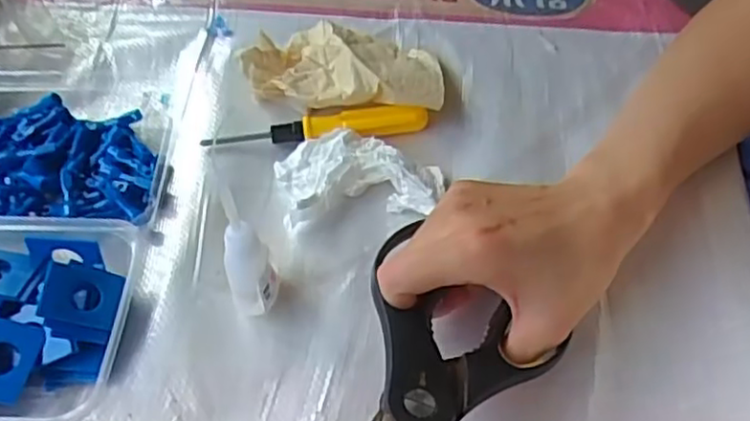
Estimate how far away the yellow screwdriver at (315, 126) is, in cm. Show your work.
Edges: (201, 140), (428, 124)
Actual span across the line of sight: about 14.4 cm
Span in pixels = sqrt((428 - 201)^2 + (140 - 124)^2) = 228 px
Focal length: about 690 px
Distance = focal length * actual span / span in pixels = 690 * 14.4 / 228 = 43.6 cm
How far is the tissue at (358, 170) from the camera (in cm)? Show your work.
Edges: (275, 179), (444, 179)
Actual span across the line of sight: about 10.3 cm
Span in pixels = 444 - 275 = 169 px
Distance = focal length * actual span / span in pixels = 690 * 10.3 / 169 = 42.1 cm
